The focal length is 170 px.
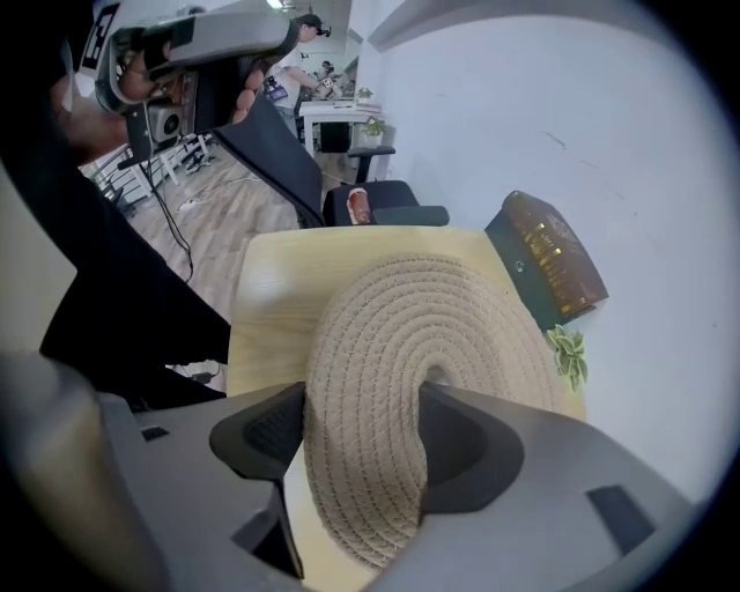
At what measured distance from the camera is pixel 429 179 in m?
0.73

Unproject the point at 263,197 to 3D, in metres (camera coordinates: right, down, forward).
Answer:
(-0.994, -0.932, 1.367)

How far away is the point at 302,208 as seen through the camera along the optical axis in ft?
1.54

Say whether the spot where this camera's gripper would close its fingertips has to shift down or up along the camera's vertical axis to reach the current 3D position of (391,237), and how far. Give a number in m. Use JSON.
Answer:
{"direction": "up", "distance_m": 0.154}

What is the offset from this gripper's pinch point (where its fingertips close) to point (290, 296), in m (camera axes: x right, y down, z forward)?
(-0.098, -0.053, 0.117)

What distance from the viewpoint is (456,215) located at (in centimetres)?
60.2

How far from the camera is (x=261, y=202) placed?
1327mm

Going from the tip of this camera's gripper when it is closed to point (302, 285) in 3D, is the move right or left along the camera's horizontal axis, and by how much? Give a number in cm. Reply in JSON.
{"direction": "left", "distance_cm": 8.5}

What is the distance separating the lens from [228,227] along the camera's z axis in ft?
3.85

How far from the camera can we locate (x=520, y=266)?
0.828ft

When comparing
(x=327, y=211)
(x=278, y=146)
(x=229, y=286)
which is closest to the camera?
(x=278, y=146)

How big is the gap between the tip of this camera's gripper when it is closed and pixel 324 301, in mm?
139

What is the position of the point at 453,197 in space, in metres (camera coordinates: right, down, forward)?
(0.330, -0.388, 0.591)

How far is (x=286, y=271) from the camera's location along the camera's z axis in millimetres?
239

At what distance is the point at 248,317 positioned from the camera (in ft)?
0.67

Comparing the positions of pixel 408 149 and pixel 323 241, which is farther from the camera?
pixel 408 149

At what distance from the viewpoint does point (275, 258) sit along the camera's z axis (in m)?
0.25

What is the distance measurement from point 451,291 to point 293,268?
21.6 centimetres

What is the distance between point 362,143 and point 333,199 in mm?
321

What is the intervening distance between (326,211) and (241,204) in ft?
4.01

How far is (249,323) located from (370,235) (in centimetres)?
22.7

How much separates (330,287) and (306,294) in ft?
0.11

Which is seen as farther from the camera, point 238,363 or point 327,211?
point 327,211

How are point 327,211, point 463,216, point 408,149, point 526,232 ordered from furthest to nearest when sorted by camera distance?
point 408,149
point 327,211
point 463,216
point 526,232

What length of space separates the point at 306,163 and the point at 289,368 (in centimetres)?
72.0

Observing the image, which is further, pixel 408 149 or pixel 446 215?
pixel 408 149

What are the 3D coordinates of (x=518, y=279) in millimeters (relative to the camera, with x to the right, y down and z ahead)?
(273, -31, 263)
